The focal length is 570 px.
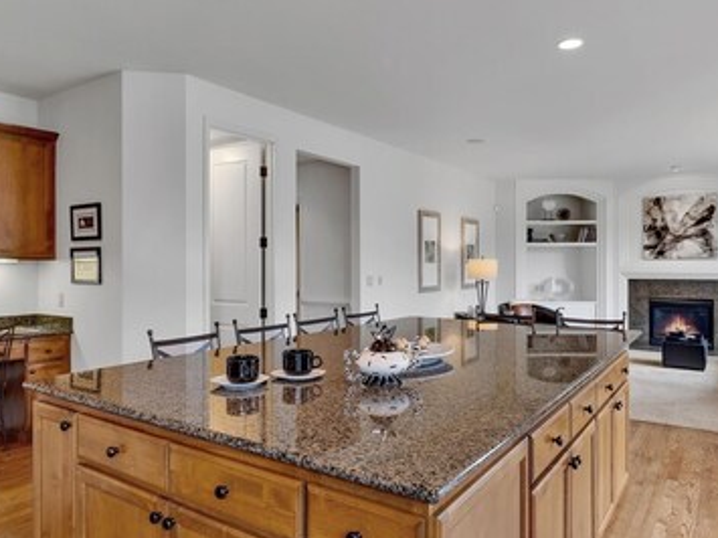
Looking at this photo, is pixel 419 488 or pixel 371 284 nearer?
pixel 419 488

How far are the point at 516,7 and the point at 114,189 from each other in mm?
2737

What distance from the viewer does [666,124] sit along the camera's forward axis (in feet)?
17.3

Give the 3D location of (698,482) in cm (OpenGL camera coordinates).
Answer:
(198, -124, -331)

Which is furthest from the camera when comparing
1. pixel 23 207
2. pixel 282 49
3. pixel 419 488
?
pixel 23 207

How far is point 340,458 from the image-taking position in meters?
1.19

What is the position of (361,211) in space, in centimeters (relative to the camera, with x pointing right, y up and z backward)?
(2, 57, -559)

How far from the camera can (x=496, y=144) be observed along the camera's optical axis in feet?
20.3

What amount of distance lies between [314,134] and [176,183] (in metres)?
1.55

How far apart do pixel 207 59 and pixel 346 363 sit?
2.31 meters

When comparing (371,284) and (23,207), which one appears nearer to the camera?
(23,207)

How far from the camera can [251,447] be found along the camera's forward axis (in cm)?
129

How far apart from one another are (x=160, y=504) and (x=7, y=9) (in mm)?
2678

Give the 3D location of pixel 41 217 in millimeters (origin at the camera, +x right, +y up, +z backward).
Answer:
(-2364, 385, -4219)

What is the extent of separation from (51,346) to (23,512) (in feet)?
4.75

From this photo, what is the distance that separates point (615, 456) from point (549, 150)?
4551 millimetres

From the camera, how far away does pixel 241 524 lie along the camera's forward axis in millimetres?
1338

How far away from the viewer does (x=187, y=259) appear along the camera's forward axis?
12.7 feet

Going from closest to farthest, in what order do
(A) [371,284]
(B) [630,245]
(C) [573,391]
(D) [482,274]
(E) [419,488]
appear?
(E) [419,488], (C) [573,391], (A) [371,284], (D) [482,274], (B) [630,245]

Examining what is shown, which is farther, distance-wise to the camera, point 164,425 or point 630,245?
point 630,245

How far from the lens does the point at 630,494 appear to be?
10.3 ft

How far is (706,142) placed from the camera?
6088 mm

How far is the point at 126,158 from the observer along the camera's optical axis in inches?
147
